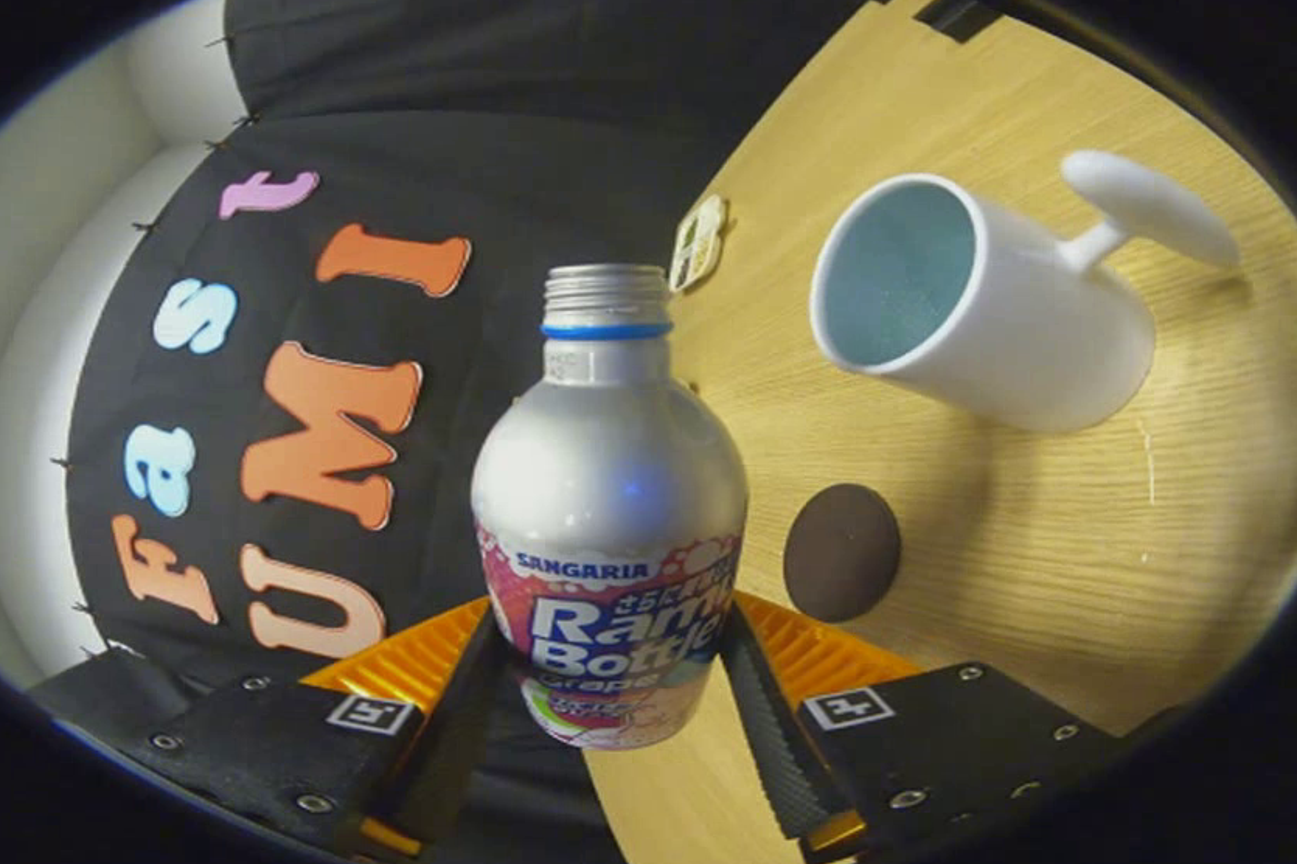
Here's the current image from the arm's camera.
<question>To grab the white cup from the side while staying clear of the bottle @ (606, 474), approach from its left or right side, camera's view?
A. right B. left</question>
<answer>A.</answer>
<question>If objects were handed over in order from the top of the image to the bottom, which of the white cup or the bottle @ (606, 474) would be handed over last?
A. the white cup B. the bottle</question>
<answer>B.</answer>
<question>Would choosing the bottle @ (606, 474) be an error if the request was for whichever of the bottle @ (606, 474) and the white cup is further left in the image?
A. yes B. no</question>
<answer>B.</answer>
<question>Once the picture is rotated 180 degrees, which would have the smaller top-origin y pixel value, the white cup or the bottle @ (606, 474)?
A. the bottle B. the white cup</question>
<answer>A.</answer>
